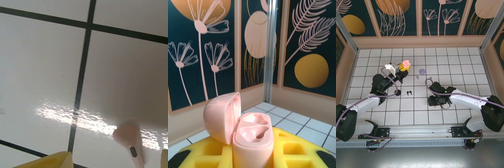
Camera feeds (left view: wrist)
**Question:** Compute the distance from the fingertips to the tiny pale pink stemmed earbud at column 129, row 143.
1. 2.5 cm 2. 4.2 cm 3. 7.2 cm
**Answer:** 2. 4.2 cm

